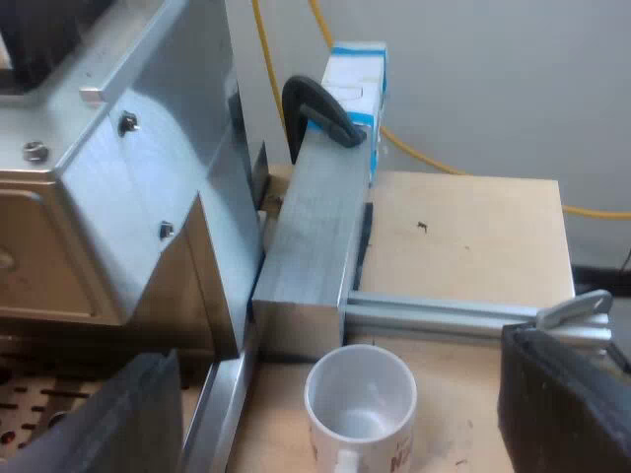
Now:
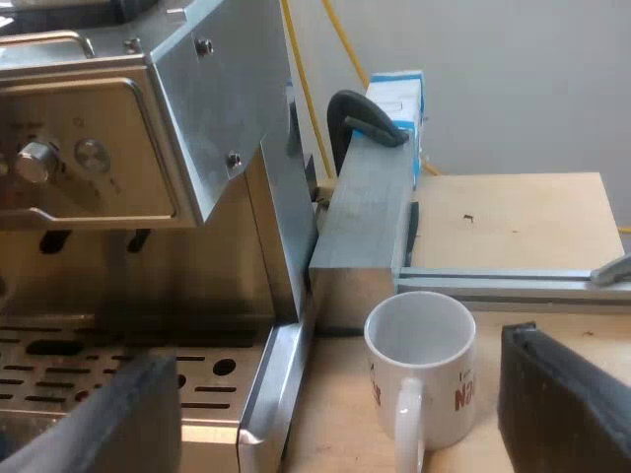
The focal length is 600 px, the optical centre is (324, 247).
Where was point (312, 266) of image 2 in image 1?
[255, 298]
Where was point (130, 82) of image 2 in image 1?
[35, 195]
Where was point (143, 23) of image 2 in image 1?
[53, 95]
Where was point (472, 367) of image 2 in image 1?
[410, 432]
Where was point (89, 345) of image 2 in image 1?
[18, 373]
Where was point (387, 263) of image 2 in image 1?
[334, 300]
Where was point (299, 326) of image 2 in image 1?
[239, 363]
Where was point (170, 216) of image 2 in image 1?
[89, 314]
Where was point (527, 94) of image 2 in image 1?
[495, 67]
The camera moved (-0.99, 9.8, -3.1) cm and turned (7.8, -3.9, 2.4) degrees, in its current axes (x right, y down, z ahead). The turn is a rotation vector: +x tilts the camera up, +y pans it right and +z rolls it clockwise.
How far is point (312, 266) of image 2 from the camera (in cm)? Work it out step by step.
Match in image 1: (255, 298)
Lens distortion: small
With the camera's turn undone = (255, 298) rotated by (-7.8, 3.9, -2.4) degrees = (299, 383)
Disparity in y = 383 - 266 = 117 px
Pixels from centre = 383 - 247 = 136 px
Depth = (focal length * move down - pixels from centre * move ahead) / disparity = (600 * 9.8 - 136 * (-3.1)) / 117 = (5880 - (-421.6)) / 117 = 6301.6 / 117 = 53.9 cm
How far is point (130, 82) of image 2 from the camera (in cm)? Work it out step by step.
Match in image 1: (35, 195)
Lens distortion: small
With the camera's turn undone = (35, 195) rotated by (-7.8, 3.9, -2.4) degrees = (84, 288)
Disparity in y = 288 - 82 = 206 px
Pixels from centre = 288 - 247 = 41 px
Depth = (focal length * move down - pixels from centre * move ahead) / disparity = (600 * 9.8 - 41 * (-3.1)) / 206 = (5880 - (-127.1)) / 206 = 6007.1 / 206 = 29.2 cm
